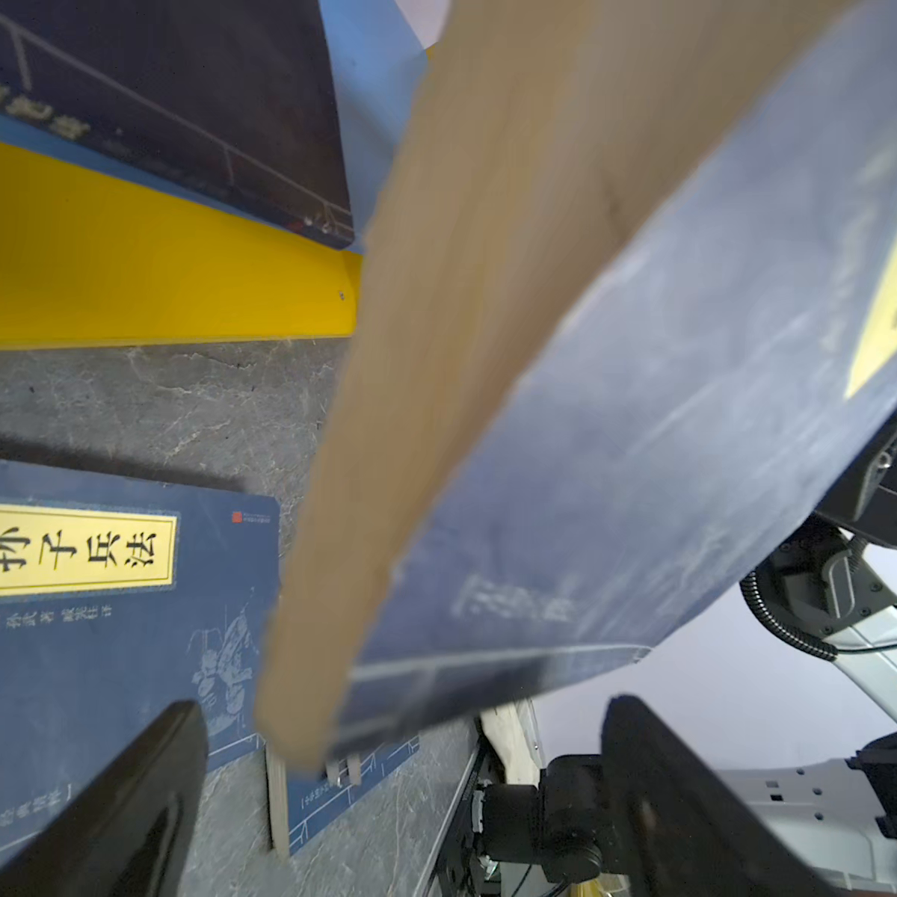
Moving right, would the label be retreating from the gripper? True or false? False
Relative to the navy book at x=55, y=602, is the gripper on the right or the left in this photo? Right
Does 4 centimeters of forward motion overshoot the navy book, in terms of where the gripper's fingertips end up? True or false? False
